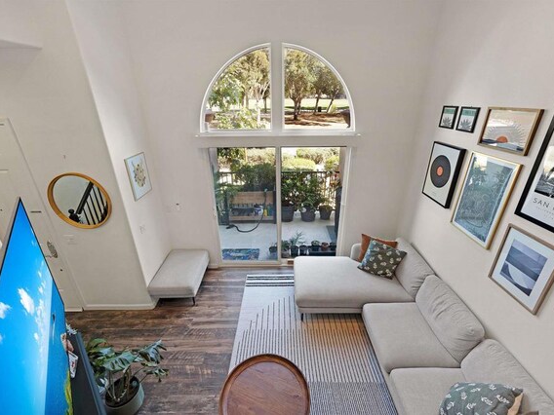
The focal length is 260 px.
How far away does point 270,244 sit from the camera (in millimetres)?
4314

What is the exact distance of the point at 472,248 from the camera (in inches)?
95.5

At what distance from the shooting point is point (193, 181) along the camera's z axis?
12.2ft

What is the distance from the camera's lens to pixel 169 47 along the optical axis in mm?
3052

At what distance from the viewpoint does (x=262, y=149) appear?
3.62 metres

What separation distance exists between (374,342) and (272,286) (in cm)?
158

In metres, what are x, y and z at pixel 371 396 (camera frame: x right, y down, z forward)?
(0.85, 1.71, 2.38)

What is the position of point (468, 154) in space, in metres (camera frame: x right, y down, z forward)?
(1.85, -0.51, 2.54)

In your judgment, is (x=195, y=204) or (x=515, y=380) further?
(x=195, y=204)

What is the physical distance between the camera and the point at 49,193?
274 cm

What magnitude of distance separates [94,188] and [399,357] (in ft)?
11.2

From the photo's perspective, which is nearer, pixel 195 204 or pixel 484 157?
pixel 484 157

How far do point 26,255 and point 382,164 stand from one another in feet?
11.8

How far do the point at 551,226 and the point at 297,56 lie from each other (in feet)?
9.51

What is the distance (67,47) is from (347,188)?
131 inches

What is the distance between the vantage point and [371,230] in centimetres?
403

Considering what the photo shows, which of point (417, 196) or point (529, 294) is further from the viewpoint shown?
point (417, 196)

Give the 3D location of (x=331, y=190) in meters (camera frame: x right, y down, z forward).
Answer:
(0.81, -0.26, 3.96)

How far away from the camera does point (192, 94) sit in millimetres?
3258

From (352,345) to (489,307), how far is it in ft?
4.37

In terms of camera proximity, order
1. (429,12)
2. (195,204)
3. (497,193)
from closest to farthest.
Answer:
(497,193) → (429,12) → (195,204)

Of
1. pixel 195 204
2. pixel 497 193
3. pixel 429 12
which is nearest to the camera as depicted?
pixel 497 193

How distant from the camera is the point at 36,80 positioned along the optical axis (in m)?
2.32
